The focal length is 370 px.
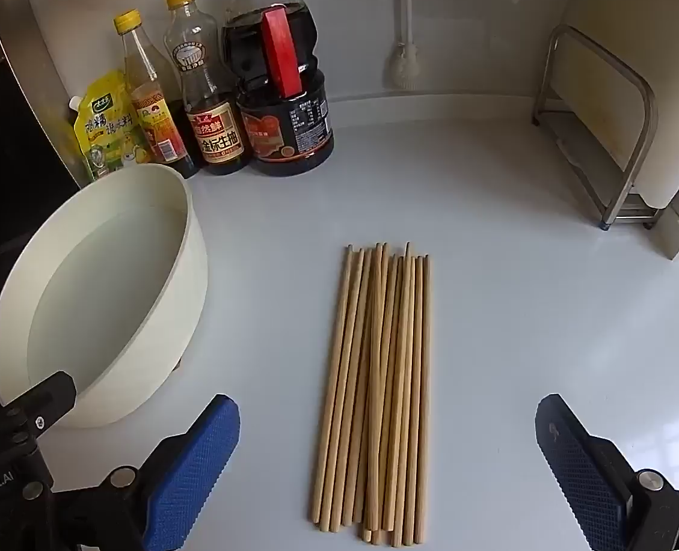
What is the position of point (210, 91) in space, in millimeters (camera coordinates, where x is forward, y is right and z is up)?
(366, -151, 208)

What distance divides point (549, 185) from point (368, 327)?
0.892 feet

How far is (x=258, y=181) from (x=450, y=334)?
0.288 metres

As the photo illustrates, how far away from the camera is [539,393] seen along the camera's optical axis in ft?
0.787

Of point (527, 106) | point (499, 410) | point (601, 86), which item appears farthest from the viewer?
point (527, 106)

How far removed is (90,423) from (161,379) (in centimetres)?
7.8

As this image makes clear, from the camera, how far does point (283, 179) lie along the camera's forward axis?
42.6 cm

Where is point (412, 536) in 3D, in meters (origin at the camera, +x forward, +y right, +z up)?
(0.194, 0.042, -0.169)

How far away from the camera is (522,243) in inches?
12.75

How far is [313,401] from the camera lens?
0.266 meters

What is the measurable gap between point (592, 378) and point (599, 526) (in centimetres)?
23.3

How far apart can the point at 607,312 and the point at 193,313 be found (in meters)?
0.363

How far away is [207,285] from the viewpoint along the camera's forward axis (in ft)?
1.141

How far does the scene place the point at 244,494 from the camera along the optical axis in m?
0.229

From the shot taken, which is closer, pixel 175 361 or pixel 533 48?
pixel 175 361

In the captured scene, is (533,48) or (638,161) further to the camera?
(533,48)

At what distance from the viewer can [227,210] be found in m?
0.410

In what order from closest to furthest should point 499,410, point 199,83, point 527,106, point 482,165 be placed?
point 499,410 < point 199,83 < point 482,165 < point 527,106

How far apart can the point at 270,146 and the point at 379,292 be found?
0.214 meters

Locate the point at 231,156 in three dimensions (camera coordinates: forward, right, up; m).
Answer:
(0.430, -0.136, 0.147)

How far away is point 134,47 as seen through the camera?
31.7cm

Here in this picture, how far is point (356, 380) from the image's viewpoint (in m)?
0.269

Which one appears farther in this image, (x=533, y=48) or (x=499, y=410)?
(x=533, y=48)
